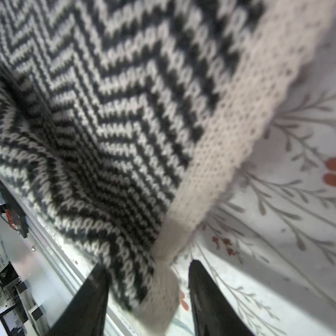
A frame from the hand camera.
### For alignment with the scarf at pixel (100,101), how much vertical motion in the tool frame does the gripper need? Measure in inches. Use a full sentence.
In the gripper frame, the scarf at pixel (100,101)'s up/down displacement from the approach line is 2.9 inches up.

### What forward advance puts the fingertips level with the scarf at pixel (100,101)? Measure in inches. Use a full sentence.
Projected onto the approach axis, the distance from the fingertips to the scarf at pixel (100,101) comes to 0.9 inches.

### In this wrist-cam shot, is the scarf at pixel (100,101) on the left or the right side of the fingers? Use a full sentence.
Horizontally, the scarf at pixel (100,101) is offset from the gripper to the left.

